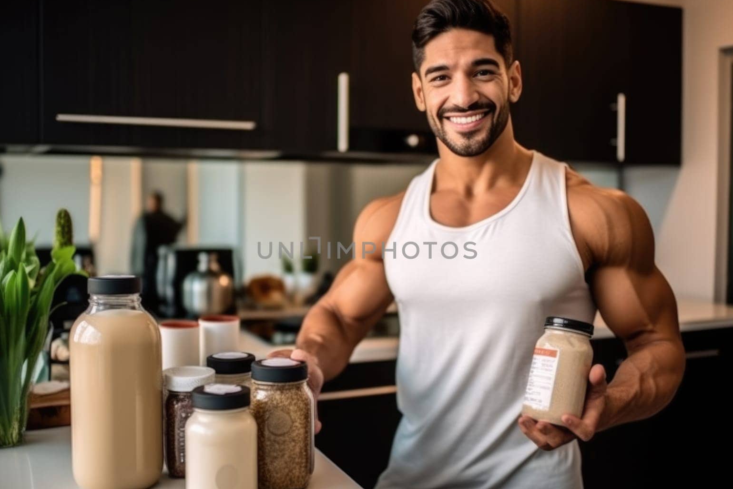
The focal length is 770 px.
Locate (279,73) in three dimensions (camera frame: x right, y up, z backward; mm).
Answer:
(-265, 523, -2365)

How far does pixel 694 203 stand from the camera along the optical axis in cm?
297

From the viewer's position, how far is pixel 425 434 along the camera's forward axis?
1496mm

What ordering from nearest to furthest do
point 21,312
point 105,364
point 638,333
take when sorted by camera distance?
point 105,364, point 21,312, point 638,333

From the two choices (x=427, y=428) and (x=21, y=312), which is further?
(x=427, y=428)

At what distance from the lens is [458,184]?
158 centimetres

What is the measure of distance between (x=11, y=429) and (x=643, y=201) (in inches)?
105

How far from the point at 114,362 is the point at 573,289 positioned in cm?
84

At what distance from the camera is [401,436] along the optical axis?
5.17 feet

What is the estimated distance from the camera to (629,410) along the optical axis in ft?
4.09

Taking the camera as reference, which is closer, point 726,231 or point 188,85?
point 188,85

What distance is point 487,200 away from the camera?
4.97 feet

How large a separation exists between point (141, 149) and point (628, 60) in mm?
1779

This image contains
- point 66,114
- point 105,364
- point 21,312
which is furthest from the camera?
point 66,114

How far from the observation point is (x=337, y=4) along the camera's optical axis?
2415 mm

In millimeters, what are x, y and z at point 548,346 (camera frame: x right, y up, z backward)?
(235, -131, -997)

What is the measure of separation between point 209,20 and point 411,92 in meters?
0.67

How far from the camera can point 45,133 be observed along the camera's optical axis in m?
2.13

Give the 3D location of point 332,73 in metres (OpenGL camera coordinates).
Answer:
(-0.11, 0.54, -2.42)

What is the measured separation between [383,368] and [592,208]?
3.06 ft

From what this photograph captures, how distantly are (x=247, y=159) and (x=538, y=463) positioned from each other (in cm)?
164

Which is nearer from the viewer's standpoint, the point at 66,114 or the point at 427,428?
the point at 427,428

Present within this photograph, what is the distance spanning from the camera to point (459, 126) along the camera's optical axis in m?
1.46
